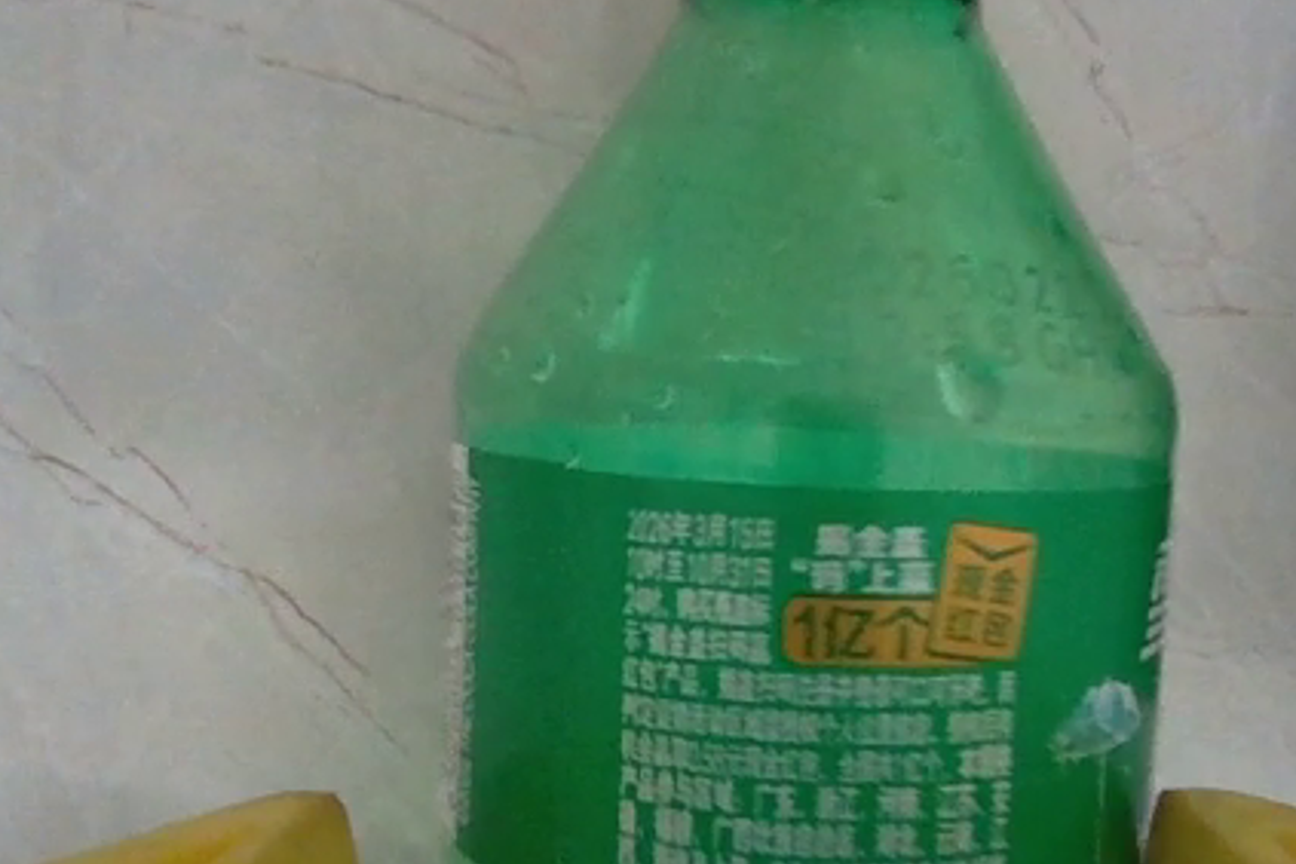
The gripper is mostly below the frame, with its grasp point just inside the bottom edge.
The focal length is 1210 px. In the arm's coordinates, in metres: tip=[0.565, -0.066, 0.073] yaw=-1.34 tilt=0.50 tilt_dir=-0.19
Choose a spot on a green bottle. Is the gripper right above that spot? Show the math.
Green bottle: pixel (801, 583)
Spot straight below the gripper: (749, 857)
Error right in the picture ≈ -0.001 m
Error up in the picture ≈ 0.024 m
Picture right, in the arm's axes = (cos(yaw), sin(yaw)) = (cos(-1.34), sin(-1.34)) = (0.229, -0.973)
Picture up, in the arm's axes = (-sin(yaw), cos(yaw)) = (0.973, 0.229)
Move = error right × picture right + error up × picture up = -0.001 × (0.229, -0.973) + 0.024 × (0.973, 0.229) = (0.023, 0.006) m
New position = tip + move = (0.565, -0.066) + (0.023, 0.006) = (0.588, -0.060) m
Distance to move = √(0.023² + 0.006²) = 0.024 m
Lined up (within 0.02 m)? 0.024 ≥ 0.02, so no
